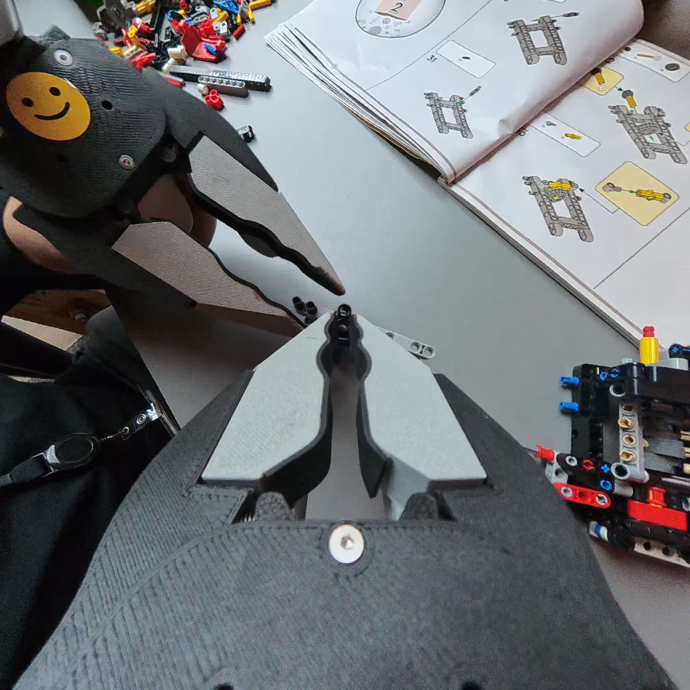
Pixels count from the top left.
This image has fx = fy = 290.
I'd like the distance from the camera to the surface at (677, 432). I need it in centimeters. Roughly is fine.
15 cm
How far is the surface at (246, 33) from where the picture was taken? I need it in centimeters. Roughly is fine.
31 cm
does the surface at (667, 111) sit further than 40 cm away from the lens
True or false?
false
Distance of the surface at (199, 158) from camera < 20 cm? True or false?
true
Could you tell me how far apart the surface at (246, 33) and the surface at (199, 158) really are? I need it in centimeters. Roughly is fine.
30 cm
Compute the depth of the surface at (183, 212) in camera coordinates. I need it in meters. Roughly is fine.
0.16 m
